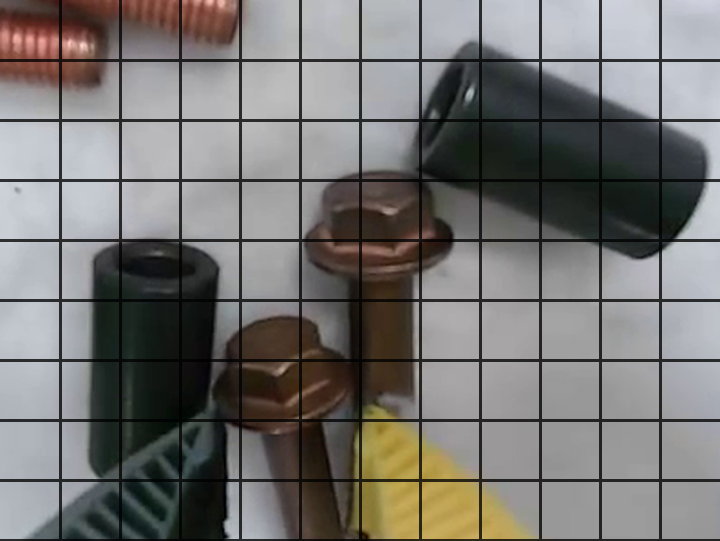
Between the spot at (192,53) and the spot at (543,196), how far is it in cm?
5.4 cm
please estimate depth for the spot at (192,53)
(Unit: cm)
11.9 cm
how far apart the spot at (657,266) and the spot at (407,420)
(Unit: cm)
4.6 cm
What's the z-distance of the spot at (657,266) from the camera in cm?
13.5 cm
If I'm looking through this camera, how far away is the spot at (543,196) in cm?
11.4 cm
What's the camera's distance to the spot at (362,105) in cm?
12.3 cm
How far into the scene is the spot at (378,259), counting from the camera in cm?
11.6 cm
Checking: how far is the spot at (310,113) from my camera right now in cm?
12.3 cm
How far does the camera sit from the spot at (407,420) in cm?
13.4 cm
